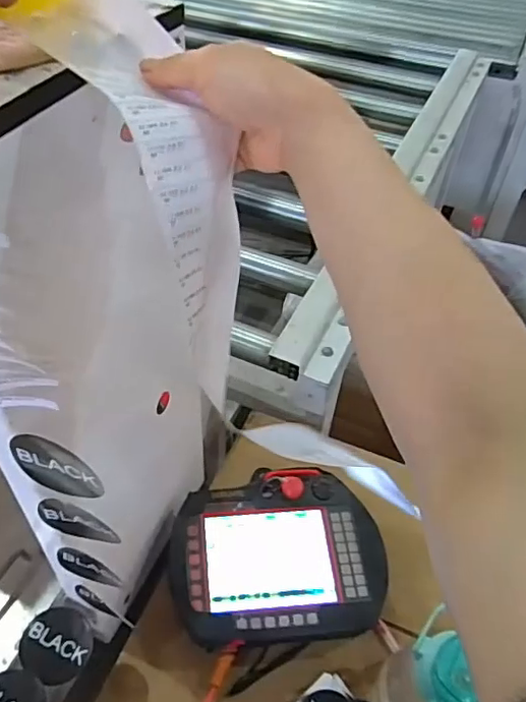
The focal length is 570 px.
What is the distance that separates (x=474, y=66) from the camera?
180.8cm

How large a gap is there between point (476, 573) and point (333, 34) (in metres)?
2.476

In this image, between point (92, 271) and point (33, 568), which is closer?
point (92, 271)

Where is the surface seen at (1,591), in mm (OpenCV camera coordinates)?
(-295, 271, 623)

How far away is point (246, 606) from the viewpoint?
722 mm

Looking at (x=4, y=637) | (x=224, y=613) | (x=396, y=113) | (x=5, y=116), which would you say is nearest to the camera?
(x=5, y=116)

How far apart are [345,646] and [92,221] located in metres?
0.638

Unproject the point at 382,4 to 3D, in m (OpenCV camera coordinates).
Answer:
(0.463, -1.366, 2.317)

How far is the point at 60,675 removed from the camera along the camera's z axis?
1.943ft

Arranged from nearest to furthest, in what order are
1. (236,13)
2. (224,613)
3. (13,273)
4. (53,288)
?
(13,273) → (53,288) → (224,613) → (236,13)

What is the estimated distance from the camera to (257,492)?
80.5 centimetres

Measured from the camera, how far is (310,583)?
755 millimetres

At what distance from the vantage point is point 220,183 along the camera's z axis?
14.04 inches

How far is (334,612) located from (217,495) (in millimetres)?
214

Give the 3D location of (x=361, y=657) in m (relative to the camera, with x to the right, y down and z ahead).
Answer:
(0.126, 0.397, 0.742)

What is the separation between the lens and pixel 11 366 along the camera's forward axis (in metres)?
0.362

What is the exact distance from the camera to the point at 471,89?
1723 mm

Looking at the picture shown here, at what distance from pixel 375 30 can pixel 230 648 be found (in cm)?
224.3

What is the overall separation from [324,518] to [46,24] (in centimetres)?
65.9

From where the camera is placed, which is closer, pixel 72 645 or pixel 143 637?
pixel 72 645

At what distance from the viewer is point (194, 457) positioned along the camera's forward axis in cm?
82.7

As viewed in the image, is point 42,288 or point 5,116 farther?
point 42,288

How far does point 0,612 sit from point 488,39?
7.176 feet
